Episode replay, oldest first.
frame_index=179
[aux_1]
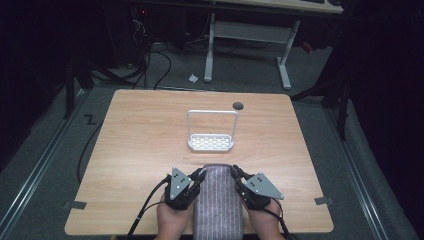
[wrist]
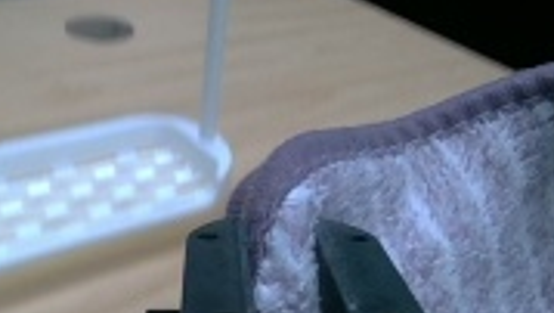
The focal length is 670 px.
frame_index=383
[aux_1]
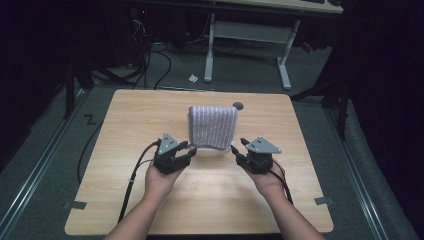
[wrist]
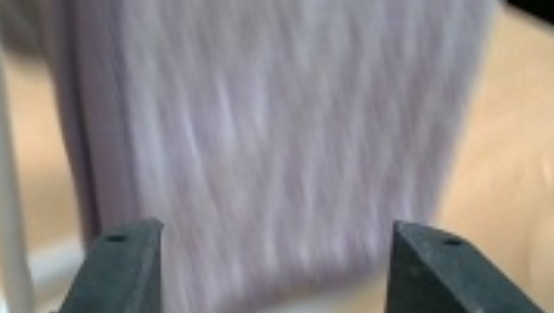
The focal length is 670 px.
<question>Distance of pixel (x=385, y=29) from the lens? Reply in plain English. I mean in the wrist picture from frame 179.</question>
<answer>Approximately 578 millimetres.</answer>
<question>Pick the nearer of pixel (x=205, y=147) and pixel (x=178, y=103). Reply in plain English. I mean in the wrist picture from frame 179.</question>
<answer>It looks like pixel (x=205, y=147) is nearer.</answer>
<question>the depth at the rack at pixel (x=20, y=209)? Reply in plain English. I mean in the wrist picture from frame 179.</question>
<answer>269 millimetres or so.</answer>
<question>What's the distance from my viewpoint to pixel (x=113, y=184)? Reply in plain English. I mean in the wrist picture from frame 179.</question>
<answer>Maybe 296 millimetres.</answer>
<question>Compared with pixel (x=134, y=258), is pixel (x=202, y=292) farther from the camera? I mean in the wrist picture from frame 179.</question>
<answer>No</answer>
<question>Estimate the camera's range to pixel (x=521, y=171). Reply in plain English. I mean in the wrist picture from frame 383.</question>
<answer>Looks like 360 millimetres.</answer>
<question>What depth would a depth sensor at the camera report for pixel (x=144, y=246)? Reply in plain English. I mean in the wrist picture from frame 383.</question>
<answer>Maybe 94 millimetres.</answer>
